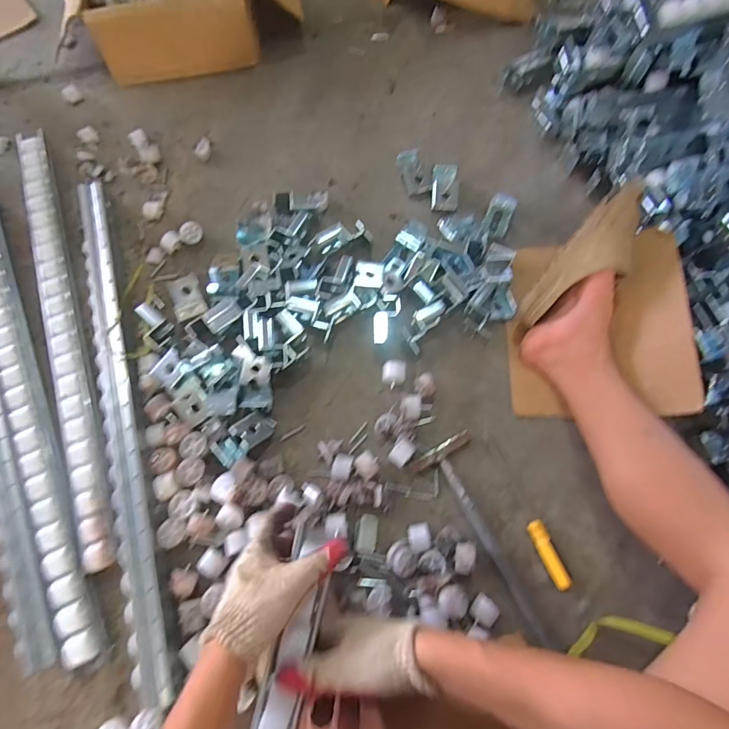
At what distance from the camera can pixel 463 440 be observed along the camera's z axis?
25.65 inches

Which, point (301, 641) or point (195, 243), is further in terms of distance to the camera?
point (195, 243)

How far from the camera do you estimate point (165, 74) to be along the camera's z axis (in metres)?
0.91

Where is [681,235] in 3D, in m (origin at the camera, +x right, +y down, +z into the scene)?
(0.512, -0.209, 0.694)

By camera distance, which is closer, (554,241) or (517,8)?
(554,241)

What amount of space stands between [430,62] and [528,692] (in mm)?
1123

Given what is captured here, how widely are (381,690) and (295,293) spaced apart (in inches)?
21.63

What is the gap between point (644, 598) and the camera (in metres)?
0.56

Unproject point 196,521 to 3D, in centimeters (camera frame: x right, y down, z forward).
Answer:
(-22.9, 21.5, 58.7)

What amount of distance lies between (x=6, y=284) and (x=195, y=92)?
552 mm

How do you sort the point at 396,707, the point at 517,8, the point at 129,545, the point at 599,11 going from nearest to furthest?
the point at 396,707 < the point at 129,545 < the point at 599,11 < the point at 517,8

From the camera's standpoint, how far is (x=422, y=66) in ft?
3.13

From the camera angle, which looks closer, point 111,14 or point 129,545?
point 129,545

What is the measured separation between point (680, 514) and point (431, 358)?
37.6 centimetres

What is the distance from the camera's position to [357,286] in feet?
2.34

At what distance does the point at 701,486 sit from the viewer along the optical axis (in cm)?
50.5

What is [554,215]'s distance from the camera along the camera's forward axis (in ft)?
2.59

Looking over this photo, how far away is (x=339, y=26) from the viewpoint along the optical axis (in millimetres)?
1004

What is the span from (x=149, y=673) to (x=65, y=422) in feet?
1.16

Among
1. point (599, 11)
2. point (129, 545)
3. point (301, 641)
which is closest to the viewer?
point (301, 641)

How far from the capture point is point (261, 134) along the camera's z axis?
870 mm

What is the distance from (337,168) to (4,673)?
93.4cm

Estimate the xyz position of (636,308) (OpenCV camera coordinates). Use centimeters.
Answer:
(42.0, -8.6, 66.3)
